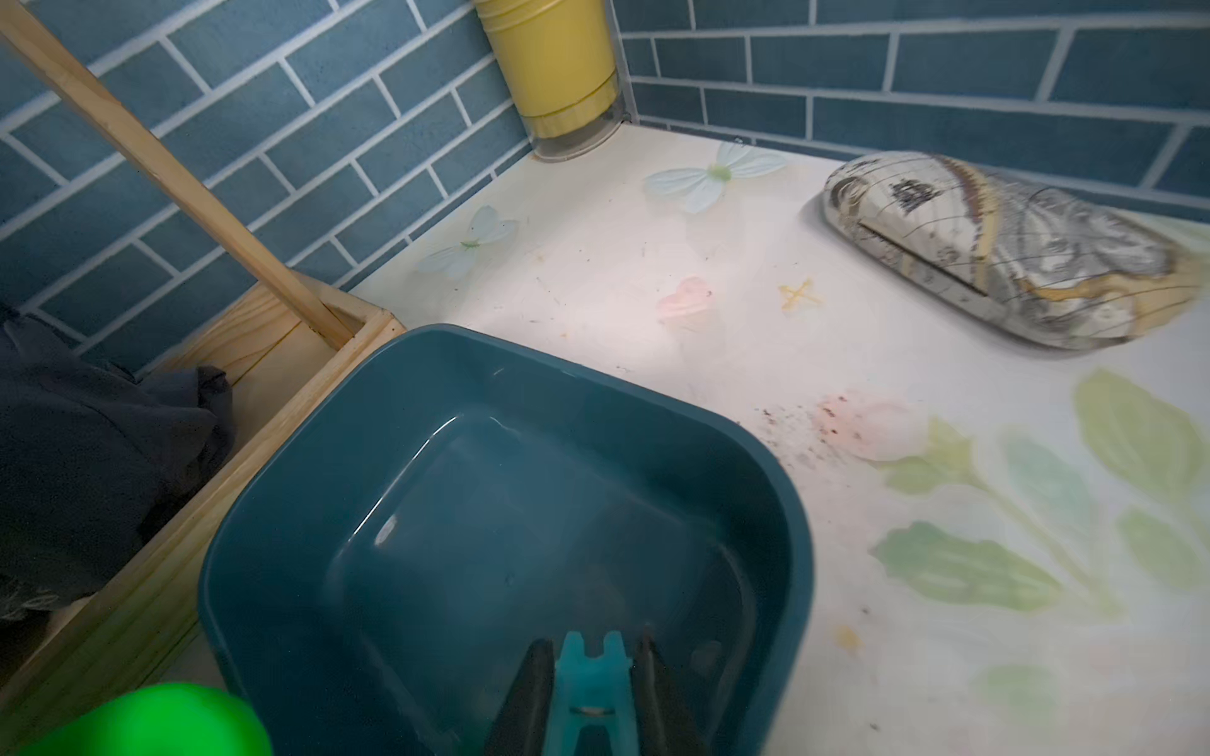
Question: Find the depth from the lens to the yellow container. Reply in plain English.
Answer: Roughly 0.387 metres.

